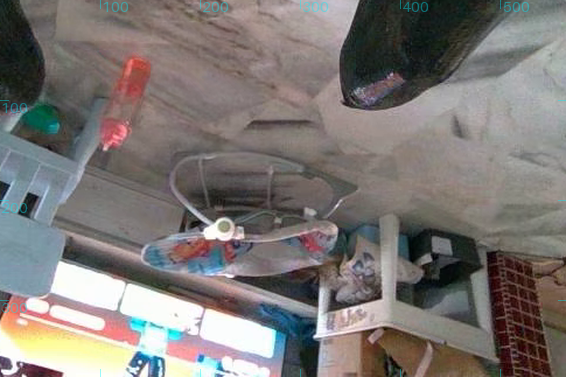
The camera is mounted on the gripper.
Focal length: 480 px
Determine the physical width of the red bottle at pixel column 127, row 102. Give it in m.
0.08
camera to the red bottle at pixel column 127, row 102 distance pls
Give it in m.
1.25
